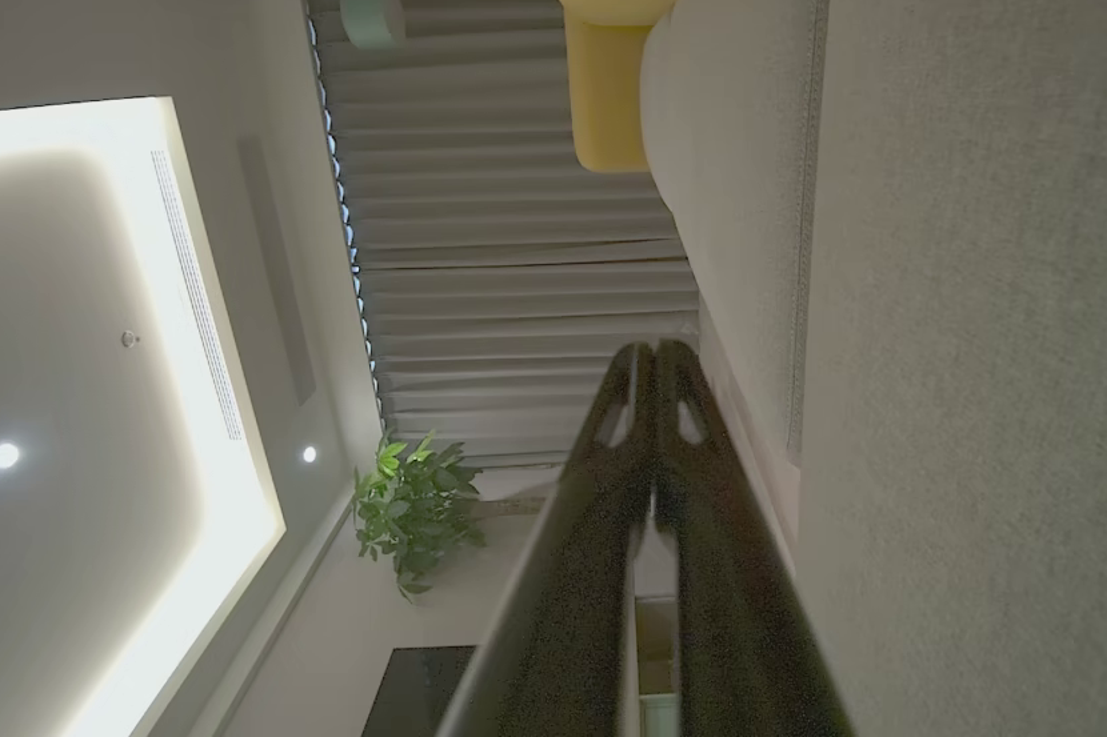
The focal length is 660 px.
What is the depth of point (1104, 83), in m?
0.15
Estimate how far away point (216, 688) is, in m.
2.64
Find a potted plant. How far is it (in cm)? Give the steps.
Position in the image: (412, 505)
Edge pixels: (355, 523), (473, 510)
Span in pixels = √((473 − 355)² + (523 − 510)²) = 119 px
True span ≈ 59.1 cm
Distance = focal length × true span / span in pixels = 660 × 59.1 / 119 = 327.8 cm
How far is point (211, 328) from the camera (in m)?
2.79
